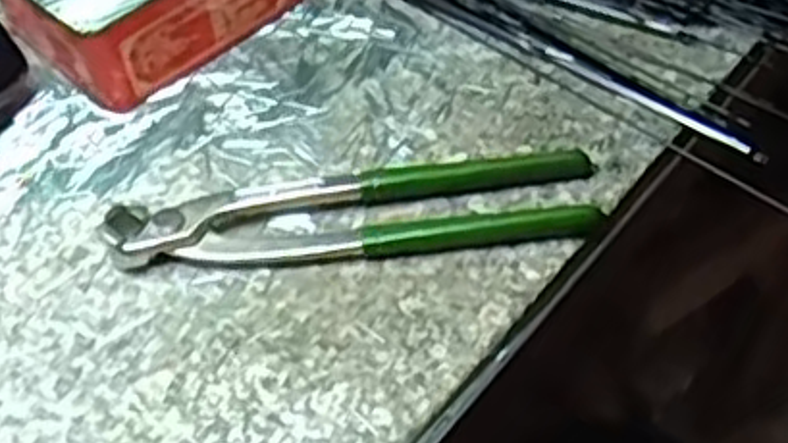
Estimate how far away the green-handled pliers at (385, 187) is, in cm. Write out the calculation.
Opposite edges: (100, 234), (588, 177)
Real span across the line of sight ≈ 20.7 cm
Apparent span = sqrt((588 - 100)^2 + (234 - 177)^2) = 491 px
Focal length ≈ 1090 px
Distance = focal length * real span / apparent span = 1090 * 20.7 / 491 = 46.0 cm
